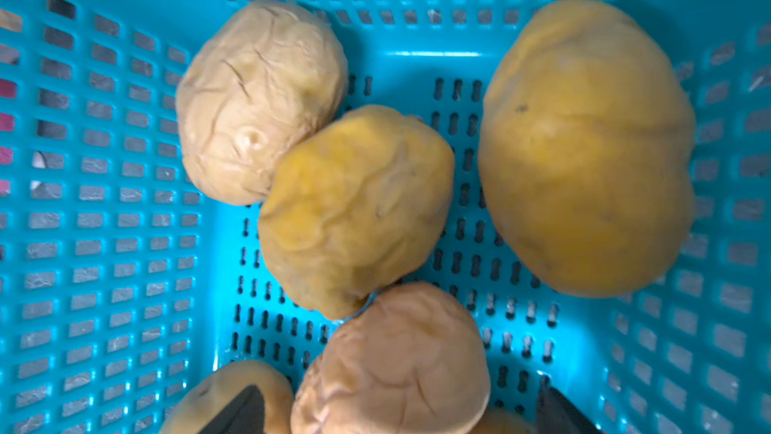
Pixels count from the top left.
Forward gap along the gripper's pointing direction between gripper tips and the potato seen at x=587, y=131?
1.1 in

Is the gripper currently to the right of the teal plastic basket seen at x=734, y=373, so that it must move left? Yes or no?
no

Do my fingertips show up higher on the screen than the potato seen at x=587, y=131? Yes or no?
no

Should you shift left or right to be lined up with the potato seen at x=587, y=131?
right

